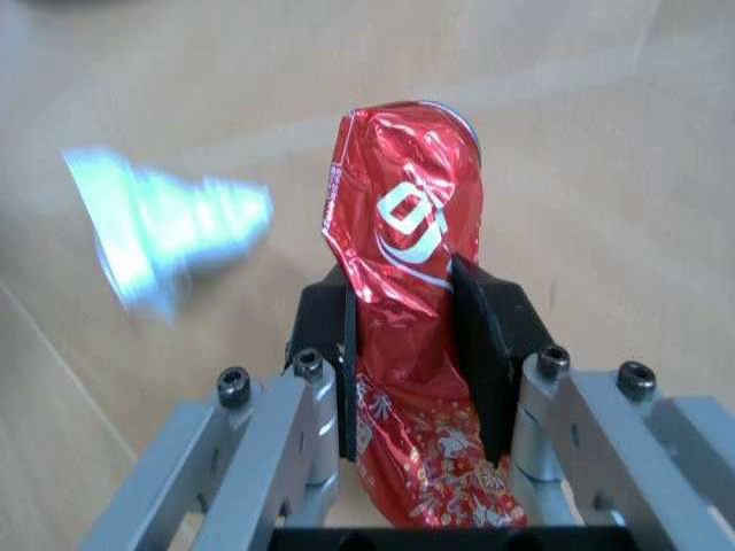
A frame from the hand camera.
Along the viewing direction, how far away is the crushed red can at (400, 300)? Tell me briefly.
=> Maybe 11.8 cm.
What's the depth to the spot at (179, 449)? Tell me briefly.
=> I'd say 7.3 cm.
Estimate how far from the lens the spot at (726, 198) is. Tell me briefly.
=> Roughly 28.5 cm.
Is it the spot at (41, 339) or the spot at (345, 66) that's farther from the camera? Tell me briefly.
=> The spot at (345, 66) is further.
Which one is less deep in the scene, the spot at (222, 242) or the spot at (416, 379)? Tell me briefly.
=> The nearer one is the spot at (416, 379).
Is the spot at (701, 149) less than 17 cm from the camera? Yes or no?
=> No.
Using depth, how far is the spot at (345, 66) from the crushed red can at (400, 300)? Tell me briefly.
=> approx 29.3 cm
